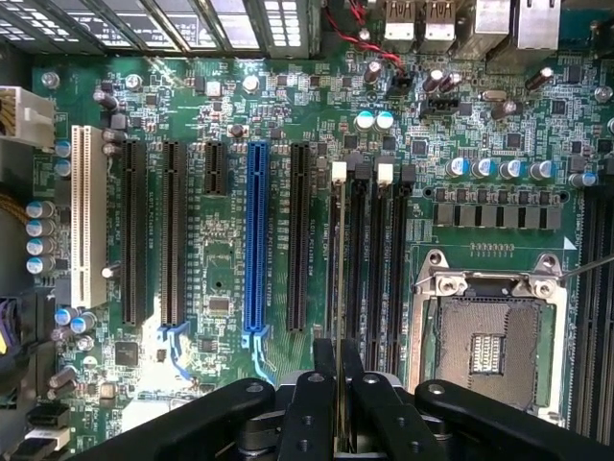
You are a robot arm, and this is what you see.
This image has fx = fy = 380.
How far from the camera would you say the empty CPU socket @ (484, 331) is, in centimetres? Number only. 18.6
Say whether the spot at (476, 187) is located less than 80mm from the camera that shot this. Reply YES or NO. NO.
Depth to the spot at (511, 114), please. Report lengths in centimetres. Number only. 17.7
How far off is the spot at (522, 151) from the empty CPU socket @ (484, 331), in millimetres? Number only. 90
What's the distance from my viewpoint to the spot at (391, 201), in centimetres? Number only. 18.3
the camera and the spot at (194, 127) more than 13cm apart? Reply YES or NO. YES.
